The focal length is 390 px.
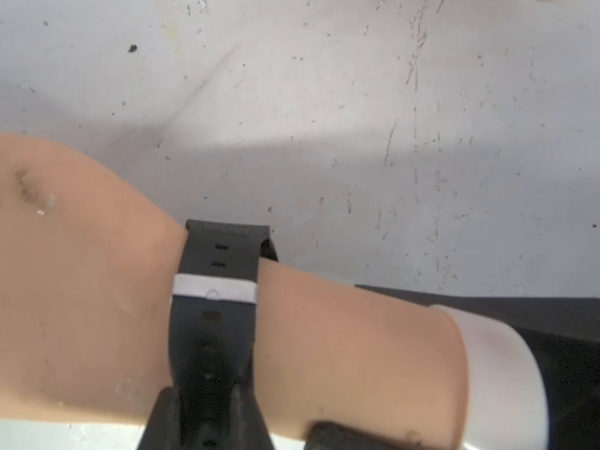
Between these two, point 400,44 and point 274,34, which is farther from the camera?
point 400,44

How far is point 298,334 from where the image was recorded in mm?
110

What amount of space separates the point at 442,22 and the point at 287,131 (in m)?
0.091

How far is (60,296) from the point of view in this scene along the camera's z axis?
0.105 meters

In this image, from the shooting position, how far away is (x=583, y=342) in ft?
0.440

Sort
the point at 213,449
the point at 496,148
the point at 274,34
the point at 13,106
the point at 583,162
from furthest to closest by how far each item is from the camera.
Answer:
1. the point at 583,162
2. the point at 496,148
3. the point at 274,34
4. the point at 13,106
5. the point at 213,449

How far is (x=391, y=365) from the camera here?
110mm

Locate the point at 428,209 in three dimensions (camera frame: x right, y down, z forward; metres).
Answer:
(0.058, -0.008, 0.208)

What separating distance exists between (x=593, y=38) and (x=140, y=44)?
0.746ft

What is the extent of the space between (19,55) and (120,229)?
0.296 feet

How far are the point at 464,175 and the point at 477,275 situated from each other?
0.047 m

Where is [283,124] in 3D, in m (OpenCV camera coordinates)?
(-0.008, -0.042, 0.176)

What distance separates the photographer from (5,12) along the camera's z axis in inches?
5.02

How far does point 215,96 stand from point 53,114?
67 millimetres

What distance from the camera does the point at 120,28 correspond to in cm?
14.5

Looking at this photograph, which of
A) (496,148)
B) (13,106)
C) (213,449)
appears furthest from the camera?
(496,148)

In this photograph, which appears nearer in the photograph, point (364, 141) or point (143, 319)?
point (143, 319)

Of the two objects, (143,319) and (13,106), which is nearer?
(143,319)

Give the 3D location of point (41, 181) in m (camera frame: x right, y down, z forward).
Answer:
(-0.076, -0.012, 0.102)

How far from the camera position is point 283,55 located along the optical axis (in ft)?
0.565

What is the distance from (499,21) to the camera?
212 mm

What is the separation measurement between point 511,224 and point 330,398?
6.14 inches

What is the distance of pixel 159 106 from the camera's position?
154 millimetres
